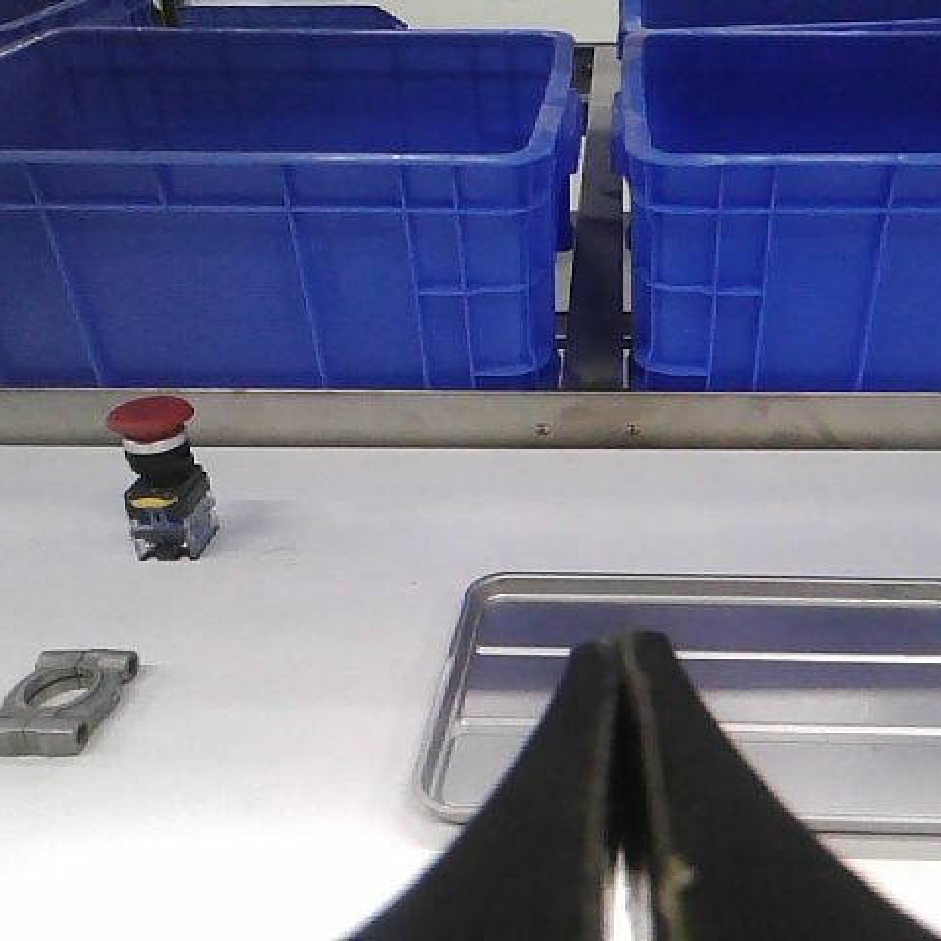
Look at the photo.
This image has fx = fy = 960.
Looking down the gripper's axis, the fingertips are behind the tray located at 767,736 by twenty-one centimetres.
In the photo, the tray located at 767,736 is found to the right of the gripper.
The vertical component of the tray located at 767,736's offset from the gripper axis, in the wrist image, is sixteen centimetres down.
